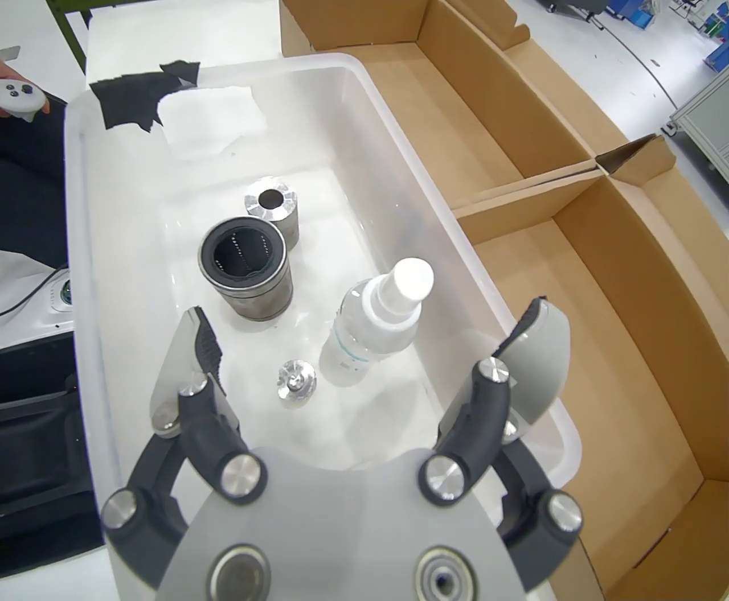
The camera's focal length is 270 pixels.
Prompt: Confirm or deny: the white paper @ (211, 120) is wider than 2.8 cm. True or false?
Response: True.

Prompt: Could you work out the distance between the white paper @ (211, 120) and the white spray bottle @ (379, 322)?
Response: 19.8 cm.

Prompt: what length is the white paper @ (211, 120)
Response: 7.0 cm.

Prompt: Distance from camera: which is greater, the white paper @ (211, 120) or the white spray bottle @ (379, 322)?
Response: The white paper.

